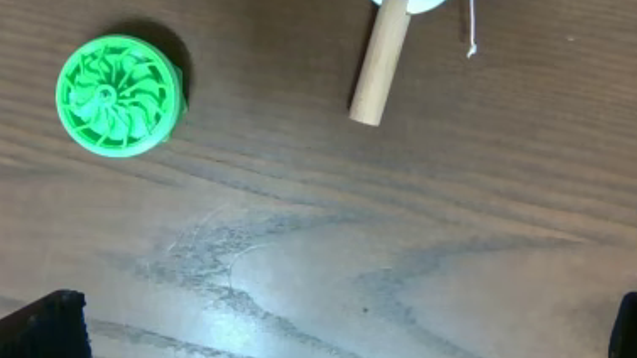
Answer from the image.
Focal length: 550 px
[request] After rotating the frame by 180°, which direction from the wooden handle, left or right, would you look to find the green toy?
[reply] right
[request] If a left-to-right scan line sweeps across the photo, does it pass the gripper after or before the green toy?
[reply] after
[request] If a printer prints this photo starting from its top edge, which of the green toy or the wooden handle gets printed first?
[reply] the wooden handle
